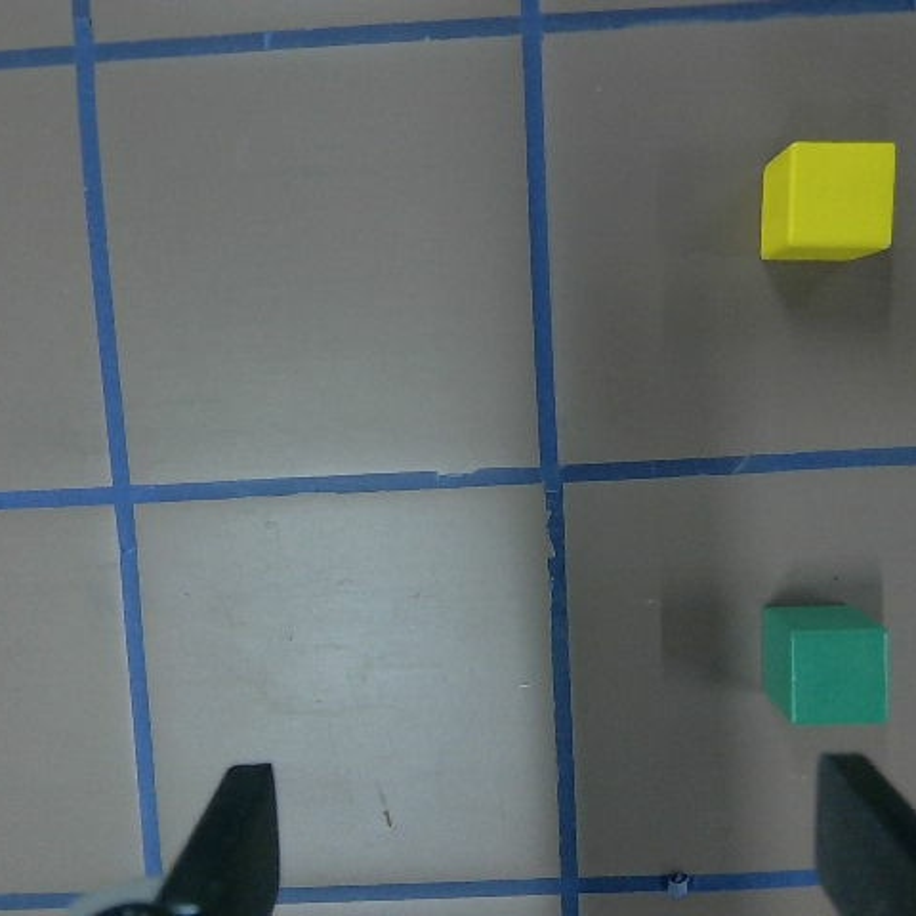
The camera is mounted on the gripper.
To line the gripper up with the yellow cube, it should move 15.7 cm right and 15.6 cm up.
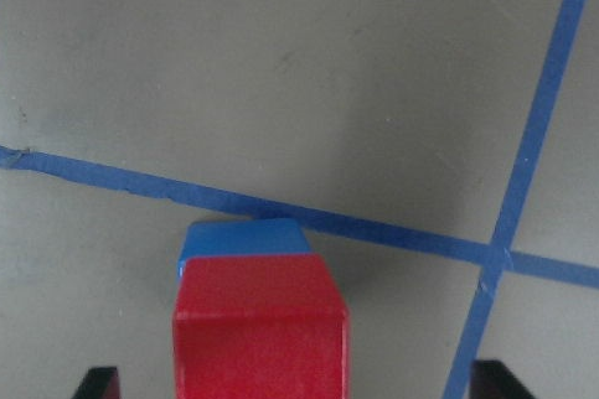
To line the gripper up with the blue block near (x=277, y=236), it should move 0.1 cm left and 2.3 cm up.
